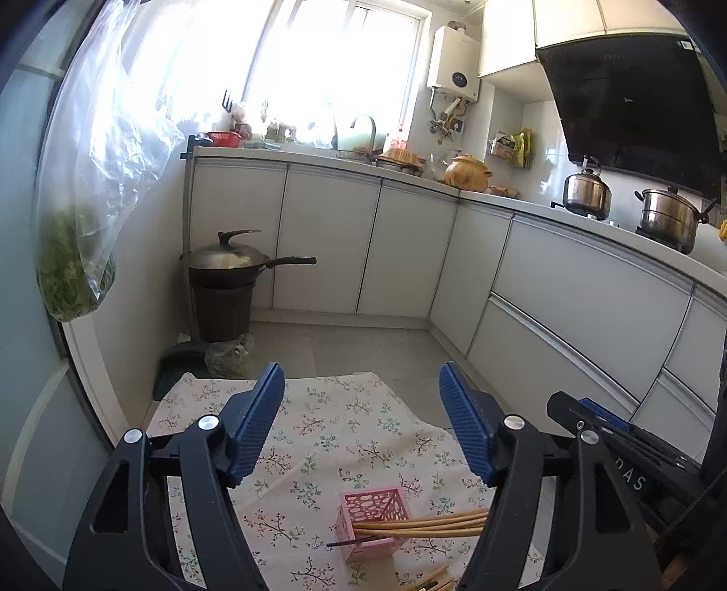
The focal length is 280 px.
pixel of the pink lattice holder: (373, 513)
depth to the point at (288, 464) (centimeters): 37.9
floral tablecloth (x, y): (327, 431)
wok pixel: (226, 261)
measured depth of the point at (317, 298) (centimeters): 129.2
